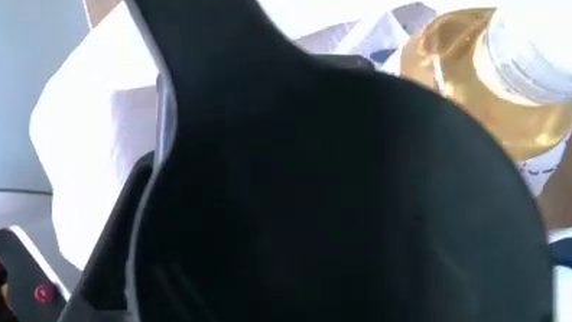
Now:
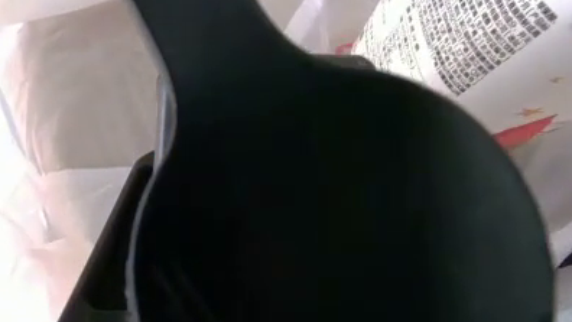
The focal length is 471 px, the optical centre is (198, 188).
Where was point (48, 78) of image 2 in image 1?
[130, 126]
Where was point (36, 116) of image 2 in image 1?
[121, 150]
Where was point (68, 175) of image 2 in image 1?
hidden
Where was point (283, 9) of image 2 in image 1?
hidden
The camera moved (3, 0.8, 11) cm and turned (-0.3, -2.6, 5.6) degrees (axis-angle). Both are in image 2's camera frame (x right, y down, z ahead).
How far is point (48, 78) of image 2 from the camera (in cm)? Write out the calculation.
Match in image 1: (130, 126)
Lens distortion: small
Without the rotation = (130, 126) rotated by (0.3, 2.6, -5.6) degrees = (146, 130)
Shift in x = 146 - 48 = 98 px
Pixels from centre = 146 - 198 = -52 px
Depth = (focal length * move right - pixels from centre * move ahead) / shift = (471 * 3 - (-52) * 11) / 98 = (1413 - (-572)) / 98 = 1985 / 98 = 20.3 cm
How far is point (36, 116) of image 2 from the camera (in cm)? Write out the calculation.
Match in image 1: (121, 150)
Lens distortion: small
Without the rotation = (121, 150) rotated by (0.3, 2.6, -5.6) degrees = (139, 154)
Shift in x = 139 - 36 = 103 px
Pixels from centre = 139 - 198 = -59 px
Depth = (focal length * move right - pixels from centre * move ahead) / shift = (471 * 3 - (-59) * 11) / 103 = (1413 - (-649)) / 103 = 2062 / 103 = 20.0 cm
